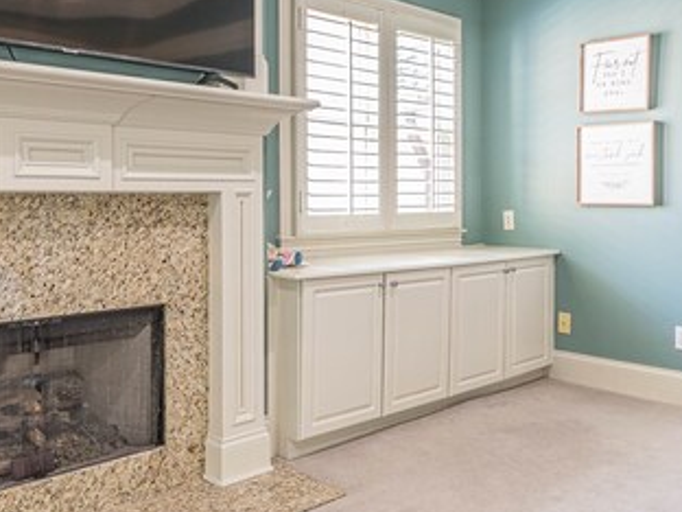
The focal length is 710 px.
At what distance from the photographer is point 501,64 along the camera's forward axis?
4.57m

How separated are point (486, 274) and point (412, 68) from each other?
128 centimetres

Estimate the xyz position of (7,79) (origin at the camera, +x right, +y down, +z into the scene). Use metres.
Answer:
(-0.99, -0.53, 2.11)

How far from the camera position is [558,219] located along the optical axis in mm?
4391

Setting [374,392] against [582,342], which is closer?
[374,392]

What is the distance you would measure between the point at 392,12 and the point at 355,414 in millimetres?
2231

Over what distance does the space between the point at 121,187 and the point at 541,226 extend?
2842 millimetres

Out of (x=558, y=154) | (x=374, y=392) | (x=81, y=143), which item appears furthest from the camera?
(x=558, y=154)

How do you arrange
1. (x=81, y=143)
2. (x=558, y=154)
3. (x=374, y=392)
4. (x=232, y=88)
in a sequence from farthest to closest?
(x=558, y=154) → (x=374, y=392) → (x=232, y=88) → (x=81, y=143)

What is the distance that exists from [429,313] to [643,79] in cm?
183

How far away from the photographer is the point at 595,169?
4157mm

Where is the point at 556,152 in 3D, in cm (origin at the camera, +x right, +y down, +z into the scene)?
(135, -65, 435)

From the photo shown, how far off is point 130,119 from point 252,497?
1.47m

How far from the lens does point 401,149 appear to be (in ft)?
13.4

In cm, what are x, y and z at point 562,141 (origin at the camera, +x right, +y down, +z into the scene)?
(138, -72, 431)

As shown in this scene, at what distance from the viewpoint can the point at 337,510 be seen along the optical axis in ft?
8.82

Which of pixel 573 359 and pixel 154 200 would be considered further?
pixel 573 359

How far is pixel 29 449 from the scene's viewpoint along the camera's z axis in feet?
8.40

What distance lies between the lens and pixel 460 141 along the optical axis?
176 inches

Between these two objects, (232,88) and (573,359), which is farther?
(573,359)

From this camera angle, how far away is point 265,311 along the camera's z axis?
3.20 meters

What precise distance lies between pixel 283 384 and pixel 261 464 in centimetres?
37

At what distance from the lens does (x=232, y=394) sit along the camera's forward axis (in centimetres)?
291
